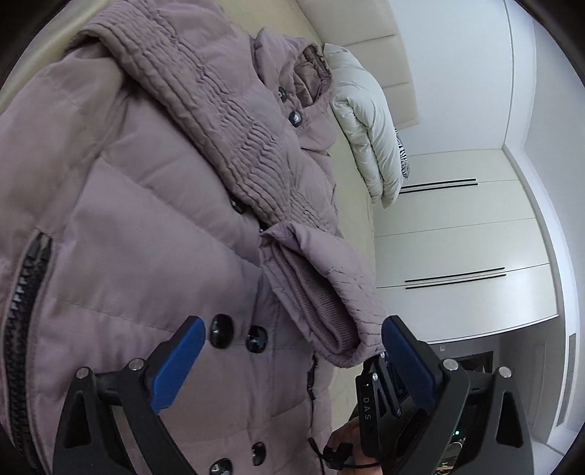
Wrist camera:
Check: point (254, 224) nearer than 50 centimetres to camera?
yes
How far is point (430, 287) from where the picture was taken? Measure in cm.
I'd say 155.2 centimetres.
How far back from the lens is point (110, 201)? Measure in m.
Looks like 0.090 metres.
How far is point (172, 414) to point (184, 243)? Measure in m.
My estimate is 0.117 metres.
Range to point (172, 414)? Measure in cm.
Estimated at 10.1 centimetres.
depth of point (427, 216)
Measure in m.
Depth: 1.742 metres.
